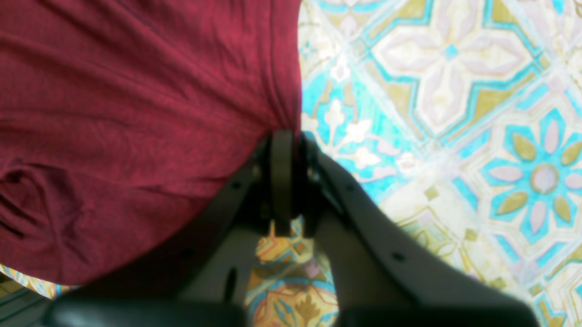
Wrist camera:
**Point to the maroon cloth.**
(136, 127)

